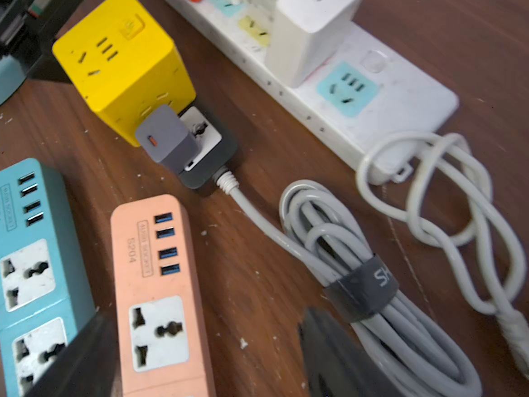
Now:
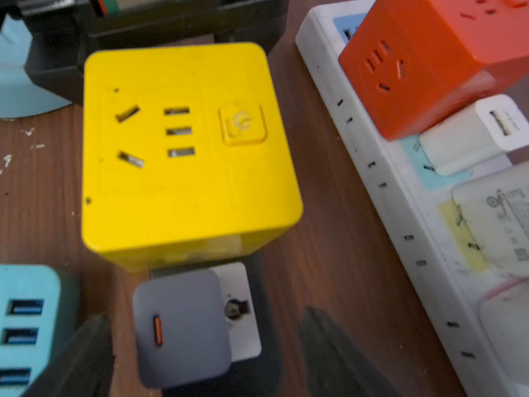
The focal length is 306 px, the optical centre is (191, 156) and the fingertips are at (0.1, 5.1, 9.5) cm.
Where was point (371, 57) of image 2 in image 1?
out of view
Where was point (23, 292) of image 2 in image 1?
[22, 173]
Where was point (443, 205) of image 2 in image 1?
[240, 21]
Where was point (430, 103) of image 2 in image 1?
out of view
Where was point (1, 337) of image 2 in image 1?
[20, 194]
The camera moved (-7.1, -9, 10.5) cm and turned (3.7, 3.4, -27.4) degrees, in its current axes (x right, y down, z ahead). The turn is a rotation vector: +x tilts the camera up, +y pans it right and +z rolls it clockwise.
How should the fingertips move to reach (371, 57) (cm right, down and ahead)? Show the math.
In image 1: out of view, so can't triangulate
Depth ~ 17.7 cm
Right of the camera ~ 10.4 cm
Down from the camera ~ -5.3 cm
Offset = (right, down, depth) - fingertips = (10.4, -5.3, 17.7) - (0.1, 5.1, 9.5) = (10.3, -10.4, 8.2) cm
Between the fingers? no
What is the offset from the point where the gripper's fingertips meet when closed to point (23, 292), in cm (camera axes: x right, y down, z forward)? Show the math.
In image 1: (22, 173)
Lens distortion: small
Corrected for the turn = (22, 173) rotated by (-3.7, -3.4, 27.4) degrees = (6, 106)
Shift in y = 106 - 292 = -186 px
Pixels from centre = 106 - 156 = -50 px
Depth = (focal length * move down - pixels from centre * move ahead) / shift = (306 * (-9) - (-50) * 10.5) / (-186) = (-2754 - (-525)) / (-186) = -2229 / (-186) = 12.0 cm
Right of the camera ~ -6.7 cm
Down from the camera ~ 5.0 cm
Offset = (right, down, depth) - fingertips = (-6.7, 5.0, 12.0) - (0.1, 5.1, 9.5) = (-6.8, -0.1, 2.5) cm
Between the fingers? no
